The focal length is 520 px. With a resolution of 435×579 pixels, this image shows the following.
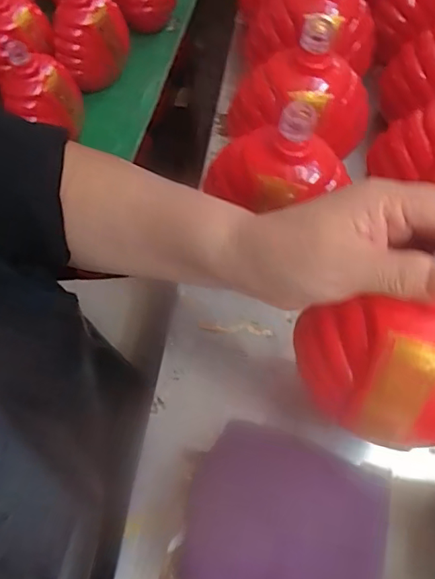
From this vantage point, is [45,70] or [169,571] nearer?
[169,571]

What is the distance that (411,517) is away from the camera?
0.410m

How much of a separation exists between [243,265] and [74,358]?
127mm

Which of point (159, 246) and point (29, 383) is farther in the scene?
point (159, 246)

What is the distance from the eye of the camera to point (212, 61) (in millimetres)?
1383

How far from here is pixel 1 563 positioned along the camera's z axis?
269mm

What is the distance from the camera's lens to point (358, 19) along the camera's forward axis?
521mm

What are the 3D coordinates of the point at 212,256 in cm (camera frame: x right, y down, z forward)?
(-0.3, -2.0, 32.0)

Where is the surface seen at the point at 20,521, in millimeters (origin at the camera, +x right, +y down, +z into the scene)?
(-99, 117, 277)

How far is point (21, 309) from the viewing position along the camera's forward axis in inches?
12.34

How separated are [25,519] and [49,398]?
0.062m

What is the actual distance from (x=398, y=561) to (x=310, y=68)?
402 millimetres

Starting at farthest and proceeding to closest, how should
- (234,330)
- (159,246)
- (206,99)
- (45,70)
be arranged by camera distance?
(206,99)
(45,70)
(234,330)
(159,246)

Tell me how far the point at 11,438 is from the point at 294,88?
0.354 metres

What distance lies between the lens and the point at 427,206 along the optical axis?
0.873 feet

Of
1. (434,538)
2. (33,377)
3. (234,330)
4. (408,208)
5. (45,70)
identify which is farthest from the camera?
(45,70)

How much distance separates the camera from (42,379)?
308 mm

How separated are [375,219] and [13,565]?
0.254 metres

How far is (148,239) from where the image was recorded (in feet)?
1.161

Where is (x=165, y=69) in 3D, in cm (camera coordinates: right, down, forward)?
(-8.4, -35.2, 82.0)

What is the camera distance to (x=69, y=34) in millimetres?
714

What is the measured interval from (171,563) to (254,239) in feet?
0.766

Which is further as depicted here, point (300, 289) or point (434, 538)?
point (434, 538)
